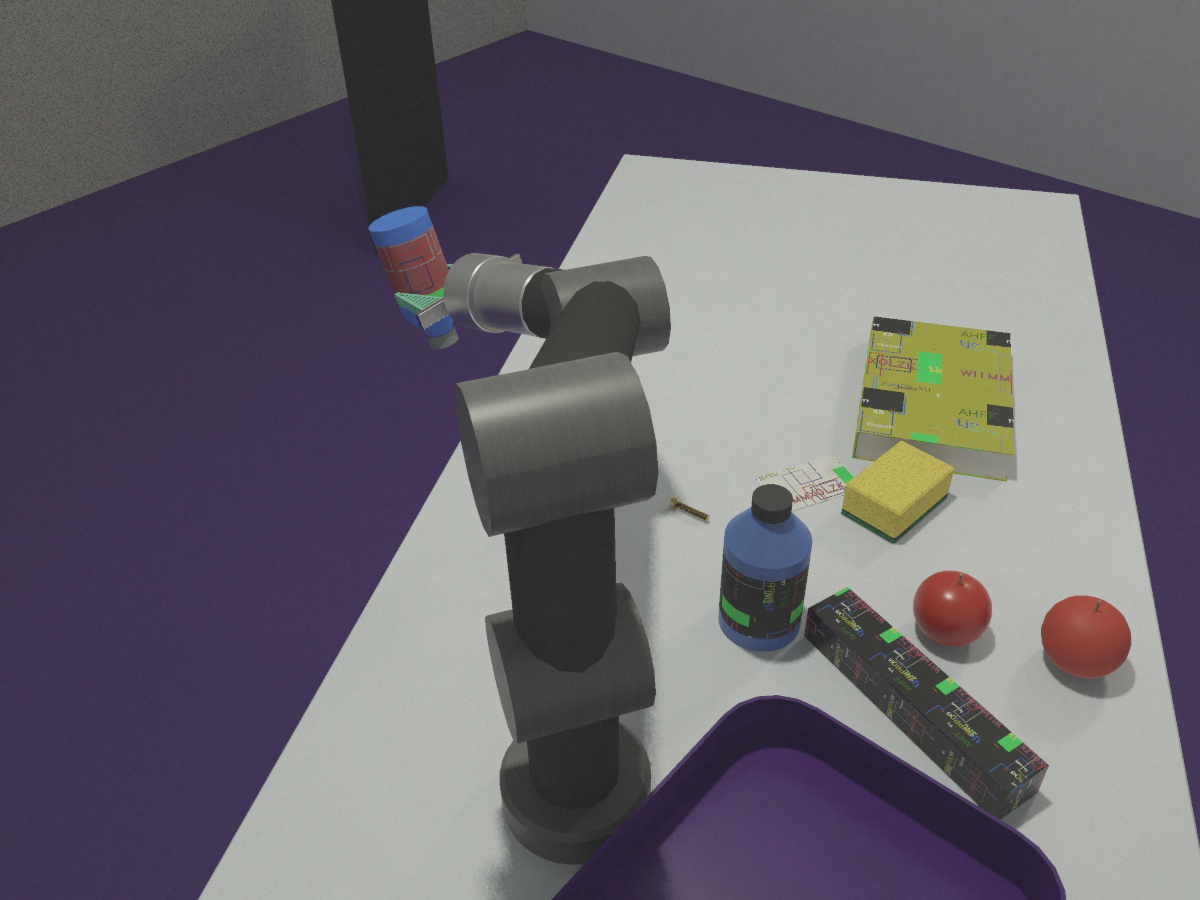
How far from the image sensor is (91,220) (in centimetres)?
352.3

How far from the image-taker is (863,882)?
69.6 centimetres

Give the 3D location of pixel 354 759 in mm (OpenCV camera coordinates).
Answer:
(-179, 226, 781)

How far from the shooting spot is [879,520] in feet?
3.078

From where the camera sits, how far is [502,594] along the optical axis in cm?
90.4

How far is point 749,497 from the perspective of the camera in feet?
3.255

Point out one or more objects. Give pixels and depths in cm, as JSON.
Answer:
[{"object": "bolt", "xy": [693, 511], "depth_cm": 96.8}]

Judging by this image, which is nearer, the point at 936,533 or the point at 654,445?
the point at 654,445

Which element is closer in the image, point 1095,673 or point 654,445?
point 654,445

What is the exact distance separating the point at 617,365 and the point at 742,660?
0.386 metres

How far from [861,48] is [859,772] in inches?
142.29

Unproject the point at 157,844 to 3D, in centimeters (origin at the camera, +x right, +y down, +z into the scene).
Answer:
(-73.4, 65.4, 177.1)

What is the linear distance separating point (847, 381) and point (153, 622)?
1.602 m

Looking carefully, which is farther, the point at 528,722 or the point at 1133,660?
the point at 1133,660

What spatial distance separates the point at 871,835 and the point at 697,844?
0.387 ft

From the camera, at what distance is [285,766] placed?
77.7 cm

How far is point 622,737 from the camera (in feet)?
2.457

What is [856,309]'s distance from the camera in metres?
1.240
